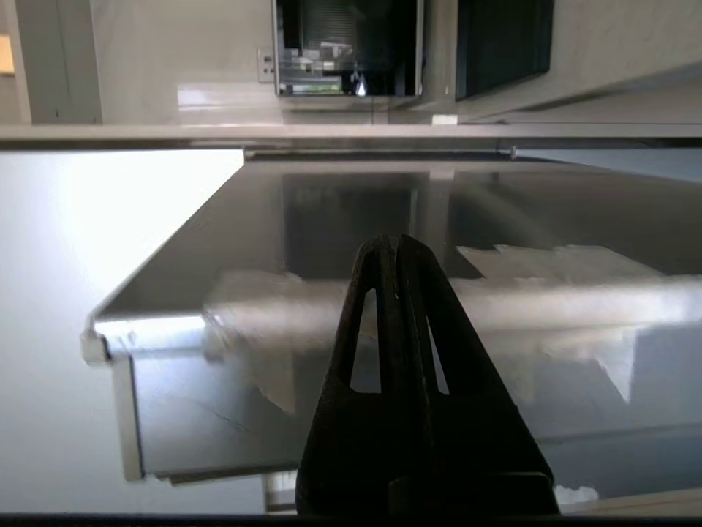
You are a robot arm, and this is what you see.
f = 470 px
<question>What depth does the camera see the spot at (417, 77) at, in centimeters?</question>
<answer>Approximately 83.9 cm.</answer>
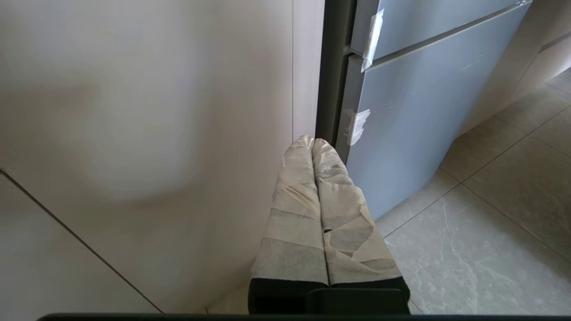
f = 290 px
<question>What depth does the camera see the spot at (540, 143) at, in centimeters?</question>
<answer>Approximately 145.4 cm.</answer>
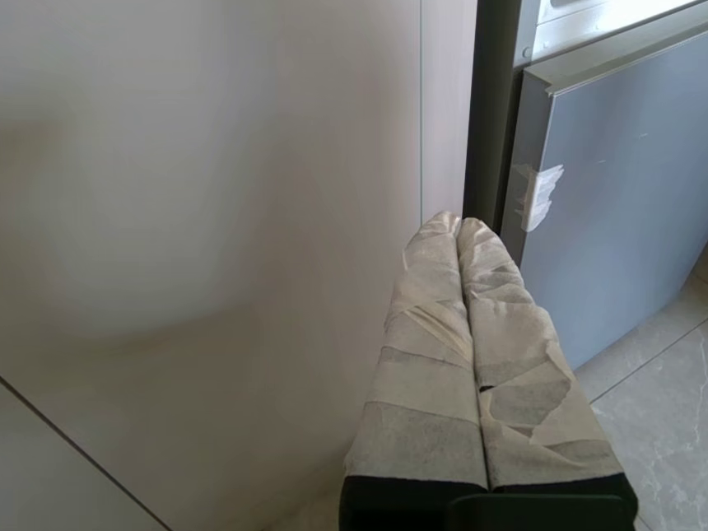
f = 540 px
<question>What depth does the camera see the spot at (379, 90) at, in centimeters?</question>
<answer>Approximately 50.6 cm.</answer>
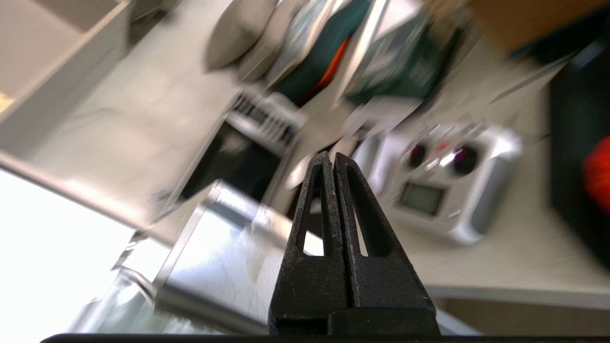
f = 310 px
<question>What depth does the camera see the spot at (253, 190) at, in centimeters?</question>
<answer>Approximately 101.3 cm.</answer>
